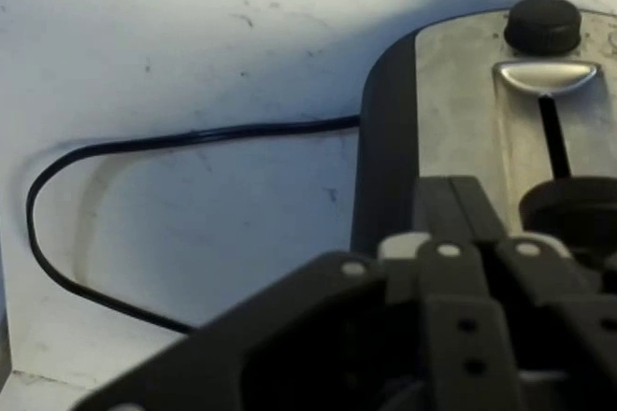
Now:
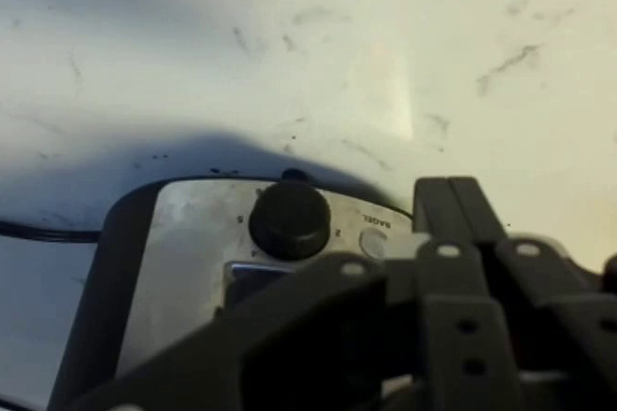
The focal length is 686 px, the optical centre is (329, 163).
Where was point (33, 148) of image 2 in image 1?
[302, 46]
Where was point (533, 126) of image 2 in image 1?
out of view
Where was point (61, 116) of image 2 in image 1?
[329, 7]
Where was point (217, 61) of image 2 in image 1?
out of view
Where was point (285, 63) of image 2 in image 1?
out of view
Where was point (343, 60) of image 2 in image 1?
out of view
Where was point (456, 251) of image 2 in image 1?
on the gripper
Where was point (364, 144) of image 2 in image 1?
out of view
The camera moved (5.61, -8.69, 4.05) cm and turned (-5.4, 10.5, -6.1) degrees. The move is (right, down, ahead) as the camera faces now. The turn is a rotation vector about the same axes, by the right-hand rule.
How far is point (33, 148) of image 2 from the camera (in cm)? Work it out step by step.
In image 1: (302, 46)
Lens distortion: small
Without the rotation = (302, 46) rotated by (5.4, -10.5, 6.1) degrees = (189, -35)
Disparity in y = -35 - 148 = -183 px
Pixels from centre = -35 - 163 = -198 px
Depth = (focal length * move down - pixels from centre * move ahead) / disparity = (686 * (-8.69) - (-198) * 4.05) / (-183) = (-5961.34 - (-801.9)) / (-183) = -5159.44 / (-183) = 28.2 cm
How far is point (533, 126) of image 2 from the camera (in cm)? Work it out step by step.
In image 1: out of view, so can't triangulate
Estimated depth ≈ 25.9 cm
